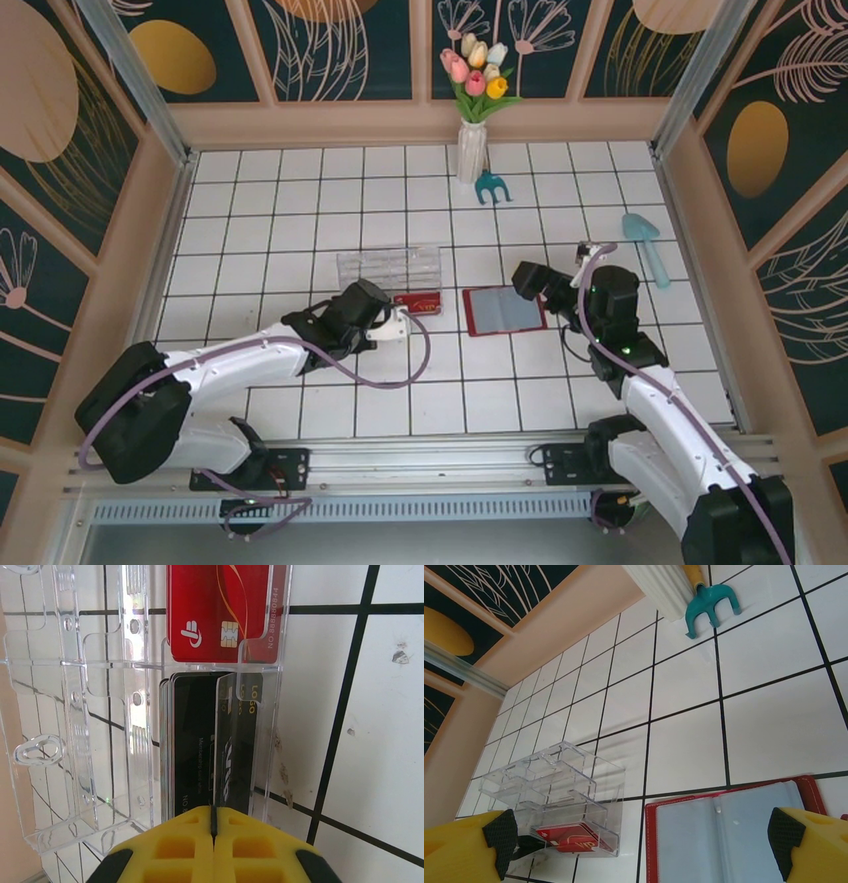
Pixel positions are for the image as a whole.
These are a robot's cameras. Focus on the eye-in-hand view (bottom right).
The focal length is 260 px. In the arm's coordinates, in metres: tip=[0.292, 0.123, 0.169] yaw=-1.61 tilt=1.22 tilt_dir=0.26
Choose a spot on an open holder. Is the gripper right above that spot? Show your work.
Open holder: at (735, 830)
Where the gripper would land: (773, 871)
Offset right in the image ~ -0.020 m
Offset up in the image ~ 0.032 m
Image right, in the arm's axes = (cos(yaw), sin(yaw)) = (cos(-1.61), sin(-1.61)) = (-0.039, -0.999)
Image up, in the arm's axes = (-sin(yaw), cos(yaw)) = (0.999, -0.039)
Move = offset right * image right + offset up * image up = -0.020 * (-0.039, -0.999) + 0.032 * (0.999, -0.039) = (0.033, 0.019) m
Goal = tip + move = (0.292, 0.123) + (0.033, 0.019) = (0.325, 0.142) m
Distance to move = sqrt(0.033**2 + 0.019**2) = 0.038 m
Lined up (within 0.02 m)? 0.038 >= 0.02, so no
